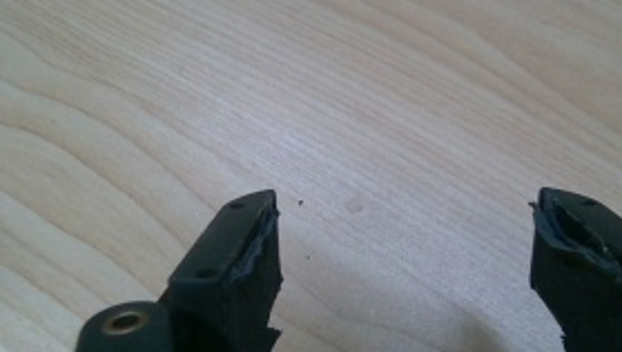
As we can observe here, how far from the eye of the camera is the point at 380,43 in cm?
17.5

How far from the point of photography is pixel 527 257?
12.6cm

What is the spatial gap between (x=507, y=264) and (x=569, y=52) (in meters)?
0.089

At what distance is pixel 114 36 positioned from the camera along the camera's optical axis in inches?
7.28

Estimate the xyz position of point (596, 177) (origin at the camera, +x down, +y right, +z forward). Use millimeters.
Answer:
(0, 87, 138)

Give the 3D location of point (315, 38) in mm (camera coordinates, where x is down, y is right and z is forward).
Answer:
(-50, 2, 178)

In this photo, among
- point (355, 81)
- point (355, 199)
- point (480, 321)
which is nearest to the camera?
point (480, 321)

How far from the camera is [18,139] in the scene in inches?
6.35

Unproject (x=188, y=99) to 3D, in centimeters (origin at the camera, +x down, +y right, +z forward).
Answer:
(-2.5, -4.0, 16.6)

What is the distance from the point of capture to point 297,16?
0.185m

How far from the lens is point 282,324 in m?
0.122

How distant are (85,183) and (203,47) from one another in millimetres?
63

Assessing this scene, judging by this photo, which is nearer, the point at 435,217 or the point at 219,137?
the point at 435,217

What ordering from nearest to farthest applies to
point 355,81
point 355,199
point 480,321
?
point 480,321 < point 355,199 < point 355,81

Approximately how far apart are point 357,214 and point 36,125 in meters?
0.107

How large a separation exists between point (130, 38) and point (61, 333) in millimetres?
106

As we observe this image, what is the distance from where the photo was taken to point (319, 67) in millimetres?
170

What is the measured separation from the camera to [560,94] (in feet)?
0.512

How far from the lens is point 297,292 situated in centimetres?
12.6

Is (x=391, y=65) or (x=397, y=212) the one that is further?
(x=391, y=65)

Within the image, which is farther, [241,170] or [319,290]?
[241,170]

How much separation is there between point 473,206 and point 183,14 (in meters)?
0.129

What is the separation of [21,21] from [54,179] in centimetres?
7.7
